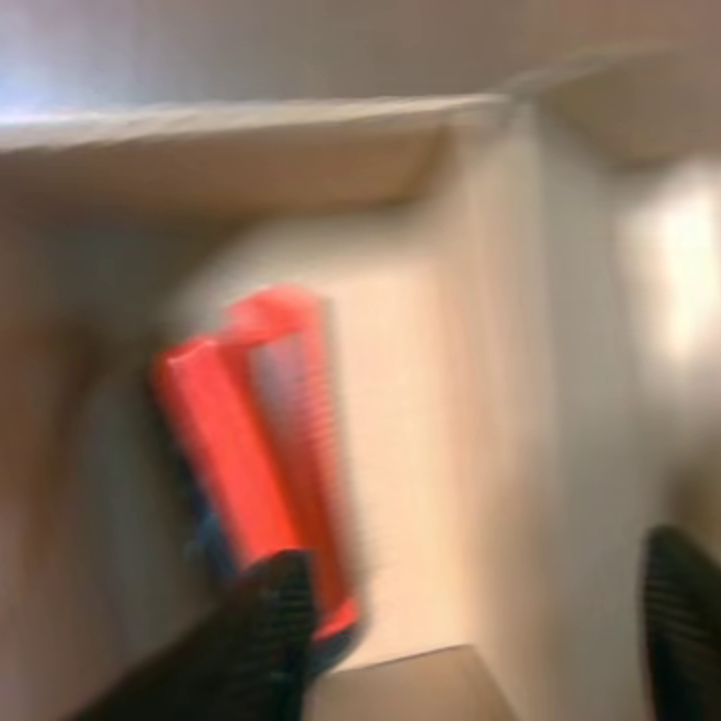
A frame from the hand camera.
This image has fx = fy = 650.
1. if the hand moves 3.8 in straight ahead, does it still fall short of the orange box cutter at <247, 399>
Yes
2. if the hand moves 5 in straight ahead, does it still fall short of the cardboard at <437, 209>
Yes
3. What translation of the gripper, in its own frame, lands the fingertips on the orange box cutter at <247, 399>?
Using the gripper's own axes, the move from the fingertips to the orange box cutter at <247, 399> is 2.9 in left, 1.4 in down and 5.1 in forward.
